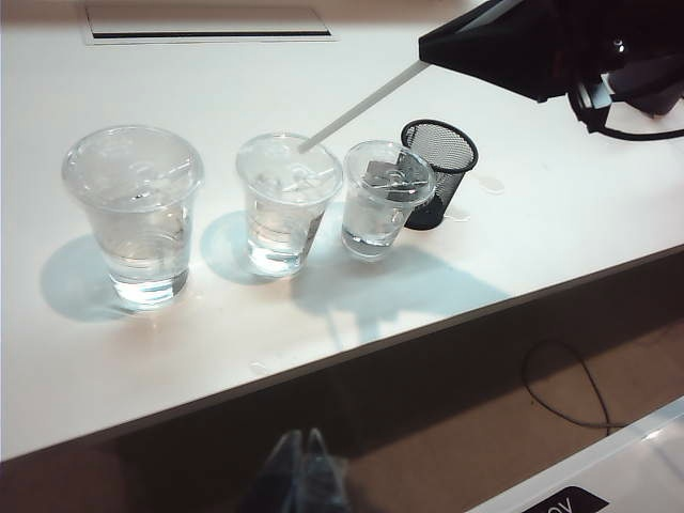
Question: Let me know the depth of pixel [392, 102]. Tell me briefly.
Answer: Around 763 mm.

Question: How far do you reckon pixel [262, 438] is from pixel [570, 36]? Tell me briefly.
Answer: ~952 mm

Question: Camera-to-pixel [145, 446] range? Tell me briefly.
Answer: Somewhere near 965 mm.

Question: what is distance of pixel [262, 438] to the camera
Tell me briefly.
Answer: The camera is 1025 mm from pixel [262, 438].

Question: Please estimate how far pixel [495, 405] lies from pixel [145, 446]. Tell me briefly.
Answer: roughly 798 mm

